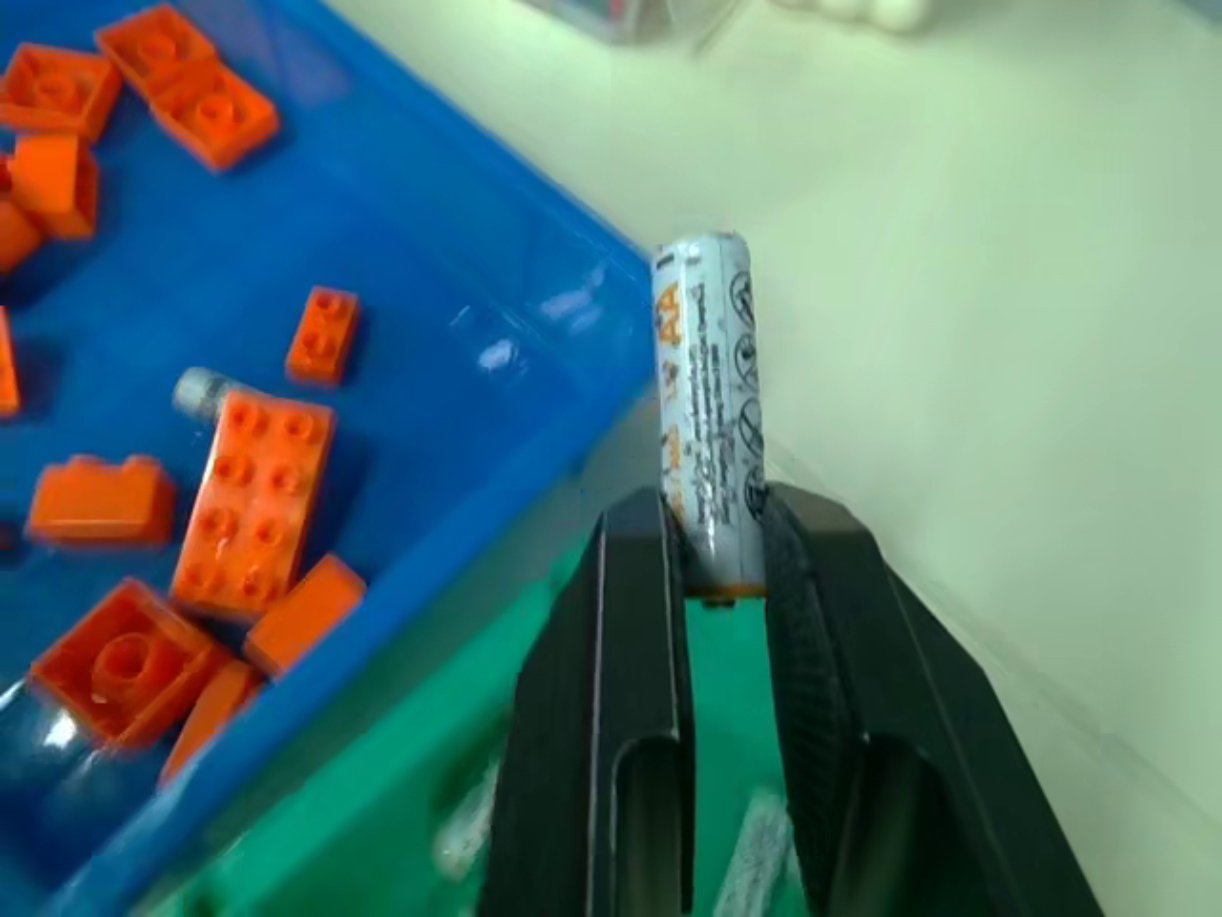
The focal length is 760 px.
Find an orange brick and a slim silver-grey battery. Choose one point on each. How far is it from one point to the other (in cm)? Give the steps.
Orange brick: pixel (252, 511), depth: about 21.1 cm
Slim silver-grey battery: pixel (715, 488), depth: about 9.6 cm
Difference across the image: about 11.4 cm
Depth difference = 21.1 - 9.6 = 11.5 cm
Straight-line distance = sqrt(difference across the image^2 + depth difference^2) = sqrt(11.4^2 + 11.5^2) = 16.2 cm
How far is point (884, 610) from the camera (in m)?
0.068
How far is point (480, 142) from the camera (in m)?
0.225
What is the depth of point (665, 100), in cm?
33.9
